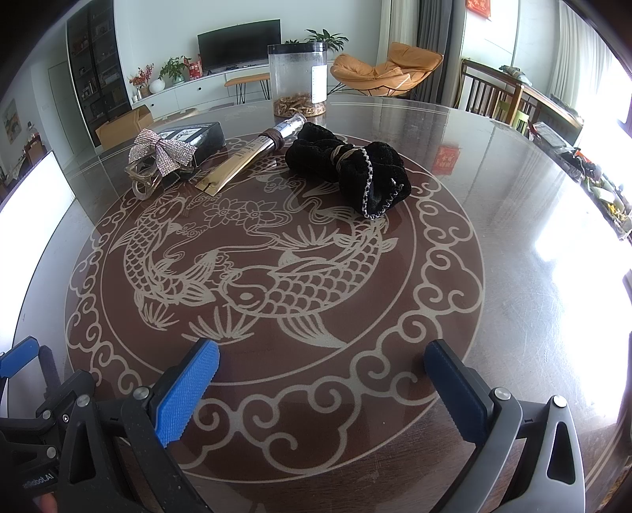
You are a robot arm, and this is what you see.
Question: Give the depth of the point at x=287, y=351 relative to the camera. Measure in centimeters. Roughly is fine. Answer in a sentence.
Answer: Seen from the camera, the point at x=287, y=351 lies at a depth of 11 centimeters.

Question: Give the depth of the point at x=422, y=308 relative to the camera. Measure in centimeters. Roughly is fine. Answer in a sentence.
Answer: Seen from the camera, the point at x=422, y=308 lies at a depth of 13 centimeters.

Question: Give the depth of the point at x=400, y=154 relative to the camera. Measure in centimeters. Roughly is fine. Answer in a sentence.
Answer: Seen from the camera, the point at x=400, y=154 lies at a depth of 23 centimeters.

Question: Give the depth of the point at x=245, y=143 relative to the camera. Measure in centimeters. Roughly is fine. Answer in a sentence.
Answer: Seen from the camera, the point at x=245, y=143 lies at a depth of 25 centimeters.

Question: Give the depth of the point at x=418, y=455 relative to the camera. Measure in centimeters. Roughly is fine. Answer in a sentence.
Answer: Seen from the camera, the point at x=418, y=455 lies at a depth of 8 centimeters.

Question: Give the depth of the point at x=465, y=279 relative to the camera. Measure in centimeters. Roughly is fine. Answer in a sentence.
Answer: Seen from the camera, the point at x=465, y=279 lies at a depth of 14 centimeters.

